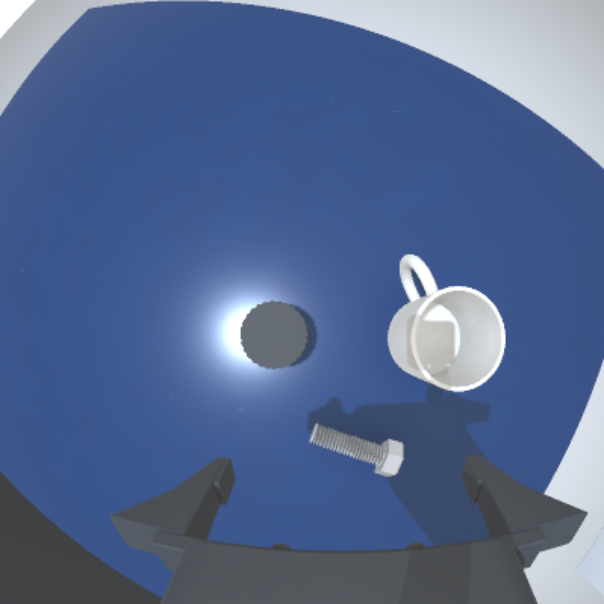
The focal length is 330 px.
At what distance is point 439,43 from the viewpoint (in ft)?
3.936

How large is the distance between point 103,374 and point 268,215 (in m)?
0.245

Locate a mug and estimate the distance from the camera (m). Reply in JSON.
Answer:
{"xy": [445, 332], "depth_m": 0.290}

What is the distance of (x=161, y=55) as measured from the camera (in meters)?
0.359

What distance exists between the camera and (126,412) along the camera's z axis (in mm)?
307

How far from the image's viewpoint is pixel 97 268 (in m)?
0.326

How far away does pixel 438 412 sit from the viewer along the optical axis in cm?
28.6

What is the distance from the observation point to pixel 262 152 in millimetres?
326

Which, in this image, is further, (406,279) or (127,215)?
(127,215)

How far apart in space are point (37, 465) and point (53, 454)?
0.164 feet

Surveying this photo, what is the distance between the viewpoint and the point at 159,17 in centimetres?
37.4

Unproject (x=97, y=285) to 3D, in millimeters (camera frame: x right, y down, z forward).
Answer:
(-231, -25, 324)

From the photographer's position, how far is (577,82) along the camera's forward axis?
1145 mm

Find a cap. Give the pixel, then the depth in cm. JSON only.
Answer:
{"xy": [274, 335], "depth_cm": 27.4}

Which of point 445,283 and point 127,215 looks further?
point 127,215

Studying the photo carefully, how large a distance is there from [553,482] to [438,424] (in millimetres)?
1303

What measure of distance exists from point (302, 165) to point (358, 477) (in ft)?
1.043

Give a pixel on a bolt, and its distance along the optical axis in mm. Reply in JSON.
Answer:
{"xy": [362, 448], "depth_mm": 265}

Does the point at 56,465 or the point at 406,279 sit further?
the point at 56,465

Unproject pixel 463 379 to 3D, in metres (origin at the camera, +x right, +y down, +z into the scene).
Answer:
(0.126, 0.058, 0.229)
